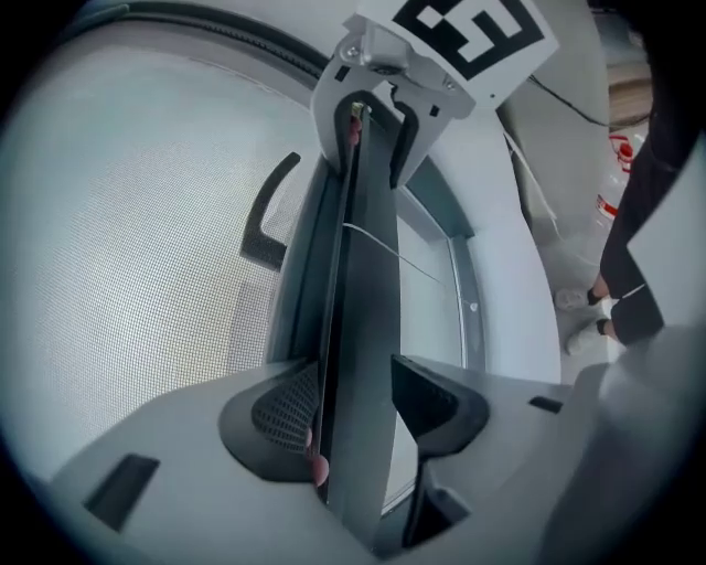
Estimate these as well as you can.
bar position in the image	[370, 277]
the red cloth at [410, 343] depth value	no red cloth in this image
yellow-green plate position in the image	yellow-green plate not visible
